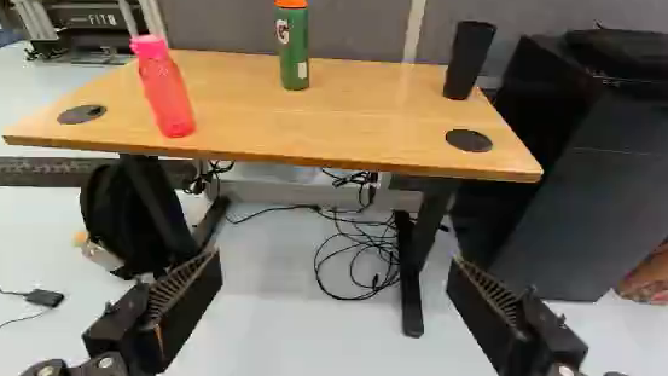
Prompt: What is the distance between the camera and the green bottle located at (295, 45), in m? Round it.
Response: 0.70 m from the camera.

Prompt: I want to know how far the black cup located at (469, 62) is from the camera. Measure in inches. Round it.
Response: Maybe 27 in.

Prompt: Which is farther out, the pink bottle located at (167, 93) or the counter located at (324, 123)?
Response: The counter lies farther out.

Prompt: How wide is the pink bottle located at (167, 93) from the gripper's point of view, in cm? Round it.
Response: Close to 7 cm.

